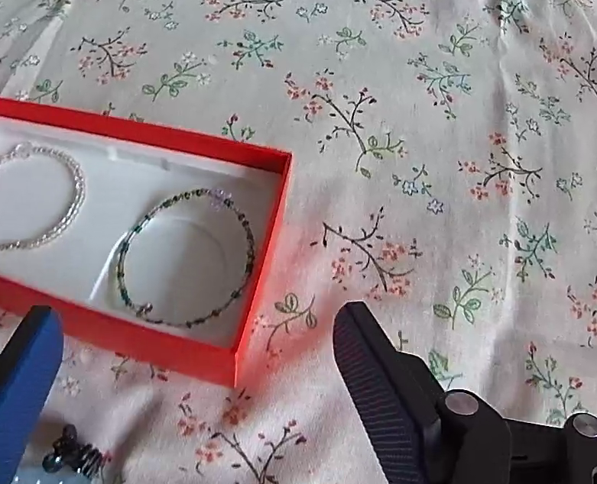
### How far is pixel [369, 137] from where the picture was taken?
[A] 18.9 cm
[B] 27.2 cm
[B]

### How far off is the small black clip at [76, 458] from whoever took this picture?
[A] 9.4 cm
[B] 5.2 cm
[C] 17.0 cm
[C]

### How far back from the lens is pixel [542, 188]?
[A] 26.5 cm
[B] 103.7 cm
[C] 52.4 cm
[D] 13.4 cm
[A]

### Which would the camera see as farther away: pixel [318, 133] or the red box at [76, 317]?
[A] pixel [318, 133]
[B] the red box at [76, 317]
[A]

